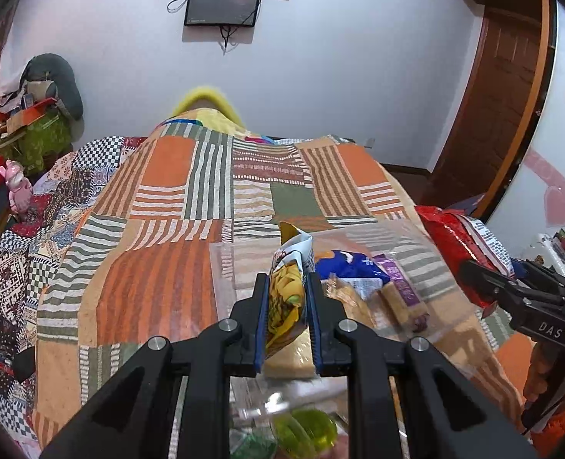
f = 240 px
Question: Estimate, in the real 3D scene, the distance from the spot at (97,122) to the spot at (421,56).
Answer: Around 238.0 centimetres.

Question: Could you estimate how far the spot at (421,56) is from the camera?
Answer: Around 121.0 centimetres.

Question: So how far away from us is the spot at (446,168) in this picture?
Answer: Around 179.1 centimetres.

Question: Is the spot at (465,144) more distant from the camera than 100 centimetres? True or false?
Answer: True.

